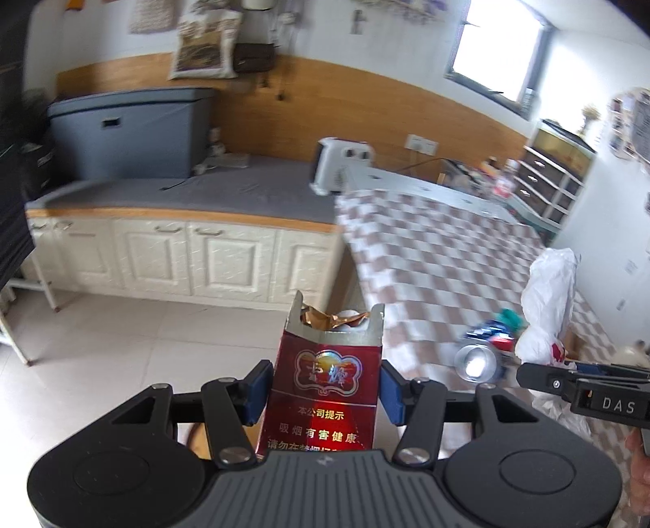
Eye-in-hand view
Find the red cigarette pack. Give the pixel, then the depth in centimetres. (322, 382), 13.2 centimetres
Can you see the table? yes
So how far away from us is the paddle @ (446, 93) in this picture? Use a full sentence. I can't tell, because I don't see any paddle.
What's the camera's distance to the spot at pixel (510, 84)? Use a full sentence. Along the camera's viewing axis, the spot at pixel (510, 84) is 123.1 centimetres out.
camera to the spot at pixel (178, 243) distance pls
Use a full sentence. The z-distance from the camera to the spot at pixel (178, 243) is 106.4 centimetres.
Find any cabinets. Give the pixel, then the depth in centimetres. (175, 253), 109.6 centimetres
